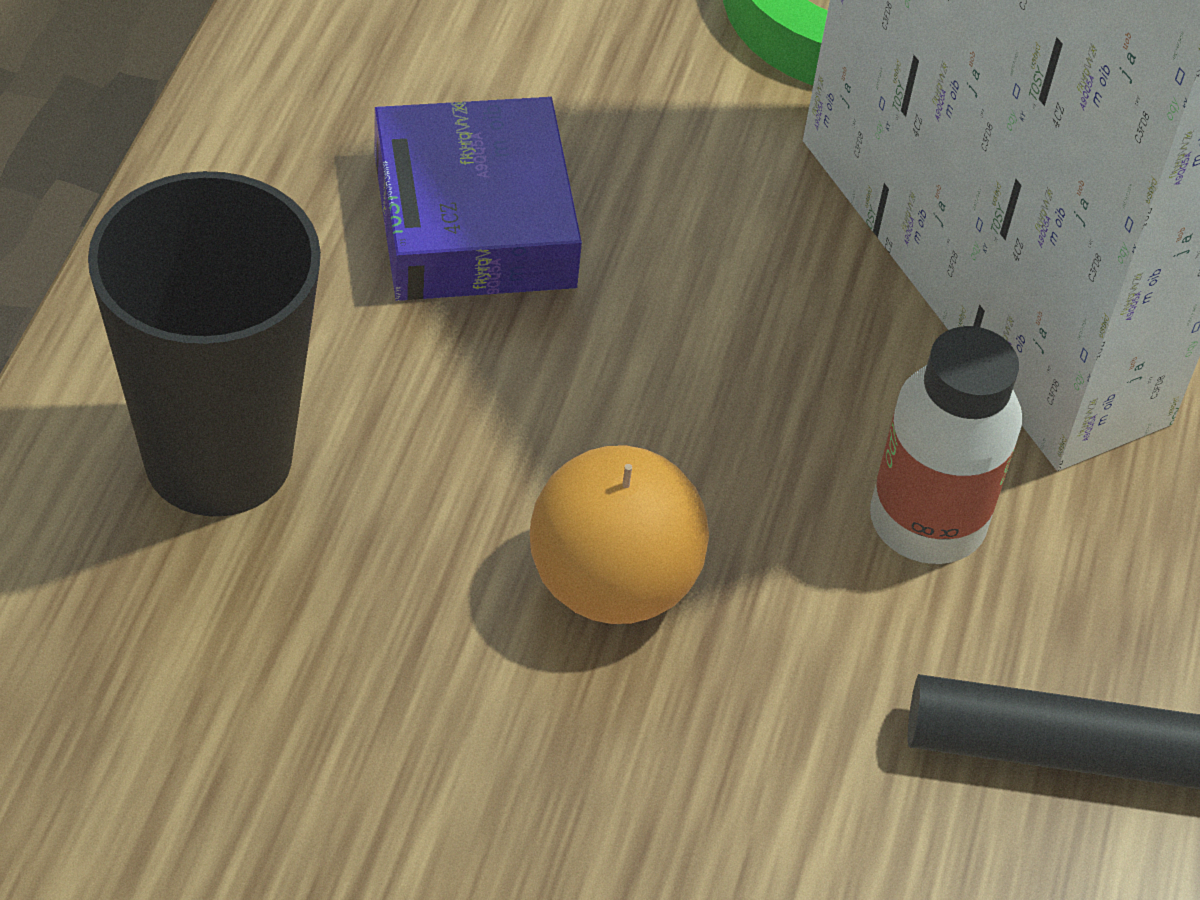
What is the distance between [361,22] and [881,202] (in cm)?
23.2

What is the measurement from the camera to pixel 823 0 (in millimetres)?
1111

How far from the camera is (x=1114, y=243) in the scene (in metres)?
0.88

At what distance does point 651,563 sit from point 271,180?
0.838 feet

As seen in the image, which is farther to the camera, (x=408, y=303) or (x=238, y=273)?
(x=408, y=303)

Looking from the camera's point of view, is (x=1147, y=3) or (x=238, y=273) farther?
(x=238, y=273)

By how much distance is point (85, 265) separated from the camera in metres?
0.99

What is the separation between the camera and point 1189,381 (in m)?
0.96

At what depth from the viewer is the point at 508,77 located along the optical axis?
3.506ft

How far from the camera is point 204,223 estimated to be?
0.89 meters

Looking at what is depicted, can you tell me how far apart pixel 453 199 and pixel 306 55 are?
0.12 m

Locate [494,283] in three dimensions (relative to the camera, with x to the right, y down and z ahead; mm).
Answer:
(-40, -63, 991)

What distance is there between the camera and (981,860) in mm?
862

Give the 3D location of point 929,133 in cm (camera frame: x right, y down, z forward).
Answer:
(12.1, -11.6, 96.4)

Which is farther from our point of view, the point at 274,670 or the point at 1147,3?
the point at 274,670

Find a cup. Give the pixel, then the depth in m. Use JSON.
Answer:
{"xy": [209, 285], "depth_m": 0.910}

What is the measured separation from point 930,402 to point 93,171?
59.11 inches

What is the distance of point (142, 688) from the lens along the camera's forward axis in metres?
0.88
